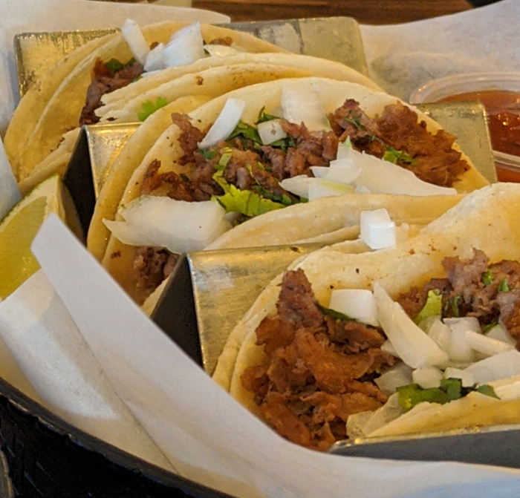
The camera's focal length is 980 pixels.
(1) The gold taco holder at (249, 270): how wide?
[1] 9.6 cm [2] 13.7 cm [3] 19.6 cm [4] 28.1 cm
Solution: 1
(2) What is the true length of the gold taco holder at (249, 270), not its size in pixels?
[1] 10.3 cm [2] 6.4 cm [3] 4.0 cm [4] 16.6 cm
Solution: 4
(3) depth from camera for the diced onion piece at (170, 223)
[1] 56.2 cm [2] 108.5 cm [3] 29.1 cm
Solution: 3
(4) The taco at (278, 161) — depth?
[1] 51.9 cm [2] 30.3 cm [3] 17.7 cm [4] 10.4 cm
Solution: 2
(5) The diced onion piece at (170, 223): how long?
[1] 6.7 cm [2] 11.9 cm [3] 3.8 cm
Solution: 3
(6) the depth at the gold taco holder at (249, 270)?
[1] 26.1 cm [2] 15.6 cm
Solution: 1
